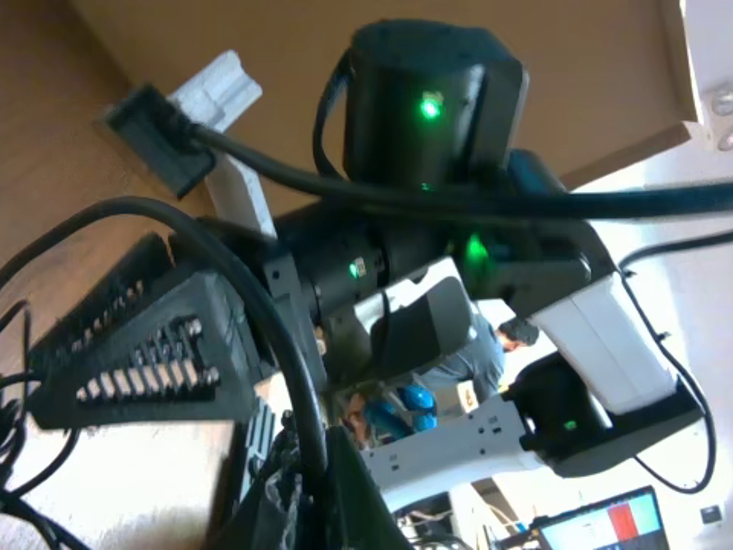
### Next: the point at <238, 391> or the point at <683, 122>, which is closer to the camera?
The point at <238, 391>.

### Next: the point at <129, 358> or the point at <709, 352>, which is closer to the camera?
The point at <129, 358>.

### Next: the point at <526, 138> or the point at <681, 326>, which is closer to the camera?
The point at <526, 138>.

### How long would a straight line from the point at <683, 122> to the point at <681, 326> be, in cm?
Approximately 234.5cm.

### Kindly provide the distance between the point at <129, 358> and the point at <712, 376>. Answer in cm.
Approximately 349.6cm.

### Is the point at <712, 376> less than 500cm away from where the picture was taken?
Yes.

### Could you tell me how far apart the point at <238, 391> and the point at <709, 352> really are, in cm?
Approximately 335.4cm.

